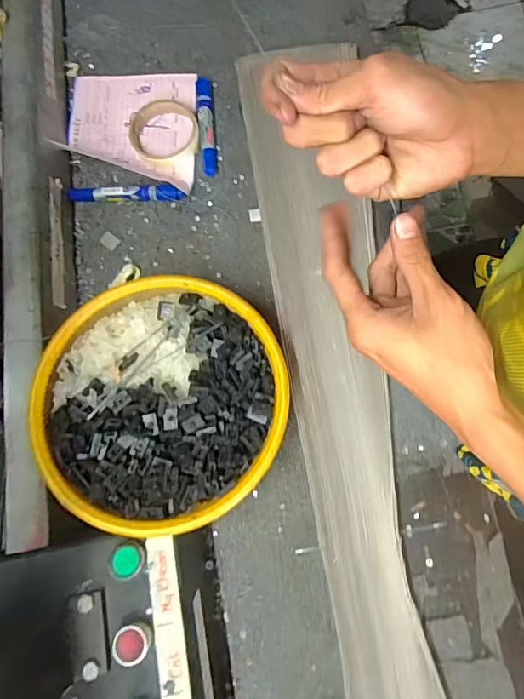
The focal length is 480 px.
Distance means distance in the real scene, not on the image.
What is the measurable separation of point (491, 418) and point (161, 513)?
304 millimetres

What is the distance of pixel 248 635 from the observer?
1.706ft

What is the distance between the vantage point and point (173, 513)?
1.538 feet

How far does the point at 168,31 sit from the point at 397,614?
2.415ft

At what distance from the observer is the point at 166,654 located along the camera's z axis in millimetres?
450

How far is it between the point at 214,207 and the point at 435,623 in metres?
0.504

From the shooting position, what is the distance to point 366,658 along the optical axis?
1.588ft

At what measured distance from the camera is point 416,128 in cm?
24.4

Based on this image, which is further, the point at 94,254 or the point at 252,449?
the point at 94,254

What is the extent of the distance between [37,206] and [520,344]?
0.488m

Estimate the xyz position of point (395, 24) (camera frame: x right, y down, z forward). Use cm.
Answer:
(49.4, -120.0, 155.3)

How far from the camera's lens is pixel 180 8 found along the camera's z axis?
23.97 inches

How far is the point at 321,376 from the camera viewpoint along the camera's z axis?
52.9cm

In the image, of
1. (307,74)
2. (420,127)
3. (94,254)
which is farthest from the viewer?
(94,254)

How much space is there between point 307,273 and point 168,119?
280mm

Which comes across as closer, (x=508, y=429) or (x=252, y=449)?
(x=508, y=429)

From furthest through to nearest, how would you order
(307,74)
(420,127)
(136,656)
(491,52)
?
(491,52) > (136,656) > (307,74) > (420,127)

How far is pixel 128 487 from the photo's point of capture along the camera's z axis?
470 millimetres

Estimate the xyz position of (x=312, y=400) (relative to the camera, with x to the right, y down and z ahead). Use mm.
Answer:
(58, 50, 529)

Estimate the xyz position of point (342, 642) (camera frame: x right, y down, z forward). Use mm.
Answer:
(80, 268, 491)

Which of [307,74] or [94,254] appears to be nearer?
[307,74]

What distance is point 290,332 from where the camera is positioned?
1.767ft

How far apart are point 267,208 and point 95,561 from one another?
389 mm
